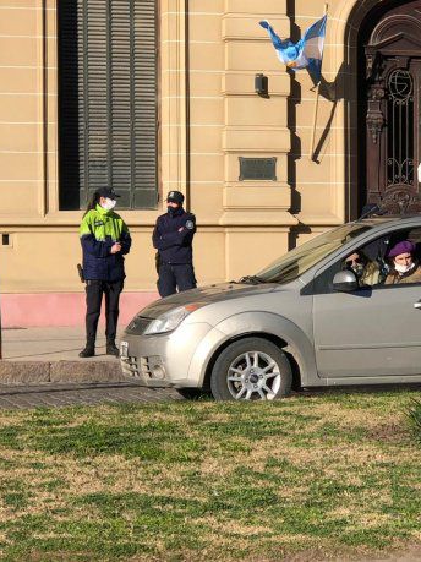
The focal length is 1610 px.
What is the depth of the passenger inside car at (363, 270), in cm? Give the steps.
Edge pixels: (351, 253), (377, 283)
Actual span ~ 32.3 cm
Span in pixels = sqrt((377 - 351)**2 + (283 - 253)**2) = 40 px
Distance = focal length * actual span / span in pixels = 1610 * 32.3 / 40 = 1300.1 cm
